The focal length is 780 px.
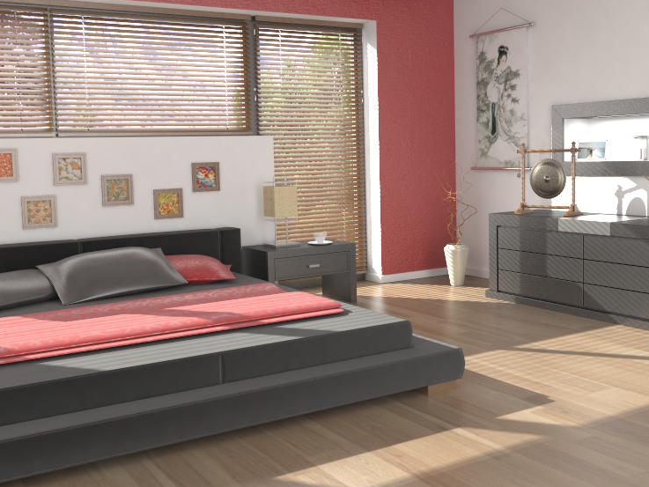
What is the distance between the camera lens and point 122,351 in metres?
3.09

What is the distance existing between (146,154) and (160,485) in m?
3.00

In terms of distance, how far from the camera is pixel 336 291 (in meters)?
5.72

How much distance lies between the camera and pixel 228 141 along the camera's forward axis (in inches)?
215

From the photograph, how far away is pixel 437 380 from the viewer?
342 cm

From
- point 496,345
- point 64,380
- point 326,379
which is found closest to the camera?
point 64,380

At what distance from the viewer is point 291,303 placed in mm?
3709

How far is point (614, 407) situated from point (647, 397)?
21cm

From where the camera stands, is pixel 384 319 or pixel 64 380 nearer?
pixel 64 380

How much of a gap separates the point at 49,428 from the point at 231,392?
65 centimetres

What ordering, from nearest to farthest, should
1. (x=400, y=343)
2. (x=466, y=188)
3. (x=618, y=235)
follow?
1. (x=400, y=343)
2. (x=618, y=235)
3. (x=466, y=188)

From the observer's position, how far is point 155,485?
8.47 feet

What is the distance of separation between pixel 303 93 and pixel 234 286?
6.85 feet

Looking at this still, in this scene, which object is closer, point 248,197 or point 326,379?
point 326,379

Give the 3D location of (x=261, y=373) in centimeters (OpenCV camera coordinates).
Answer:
(-25, 52, 314)

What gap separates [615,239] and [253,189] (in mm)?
2468

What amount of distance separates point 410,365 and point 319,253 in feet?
7.07

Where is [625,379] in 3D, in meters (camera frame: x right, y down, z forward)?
(1.38, 0.62, 3.57)

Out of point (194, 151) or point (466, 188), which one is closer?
point (194, 151)

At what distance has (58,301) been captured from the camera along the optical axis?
4.21m

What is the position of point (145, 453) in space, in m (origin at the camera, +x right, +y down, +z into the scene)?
(-0.64, 0.76, 2.86)

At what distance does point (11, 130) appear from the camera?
196 inches

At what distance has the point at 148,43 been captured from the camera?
5377mm
